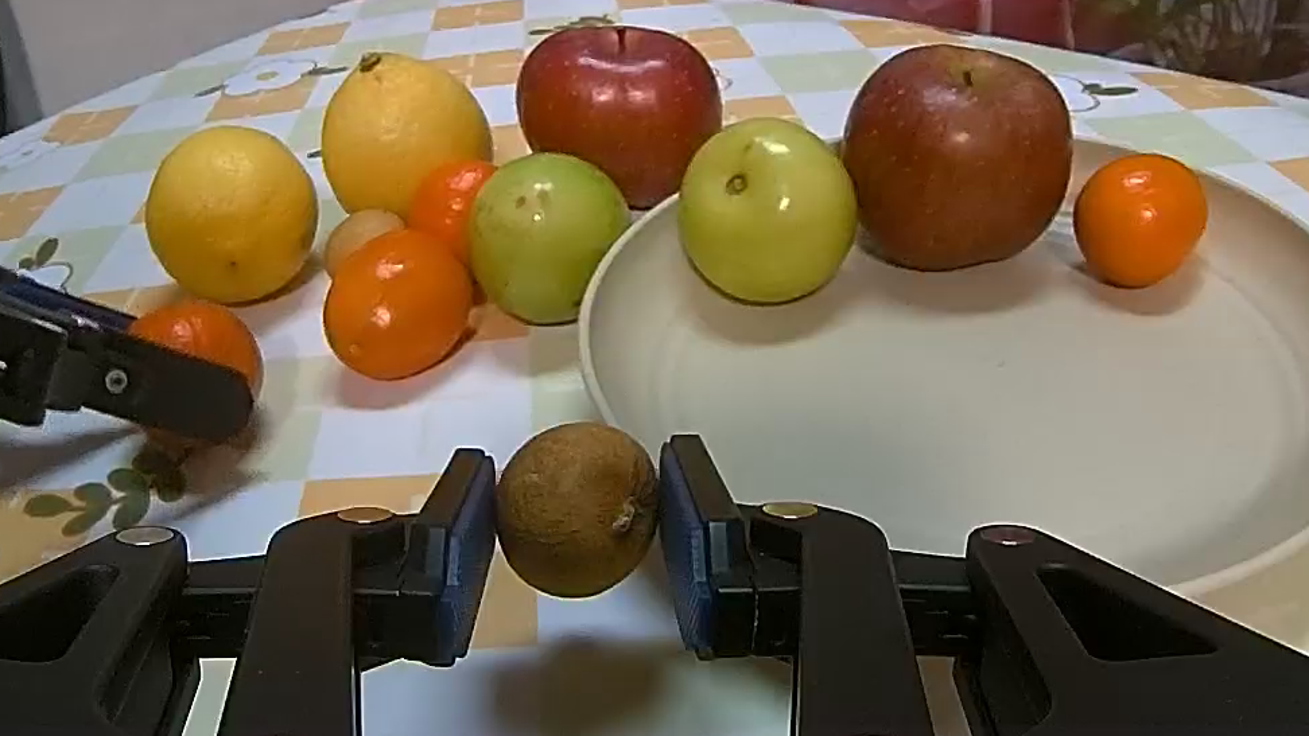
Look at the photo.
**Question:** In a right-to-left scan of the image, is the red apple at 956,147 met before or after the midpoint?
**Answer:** Before

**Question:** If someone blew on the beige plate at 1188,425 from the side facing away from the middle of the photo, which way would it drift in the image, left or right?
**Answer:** Left

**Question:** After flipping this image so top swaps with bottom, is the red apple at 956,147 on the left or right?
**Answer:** Right

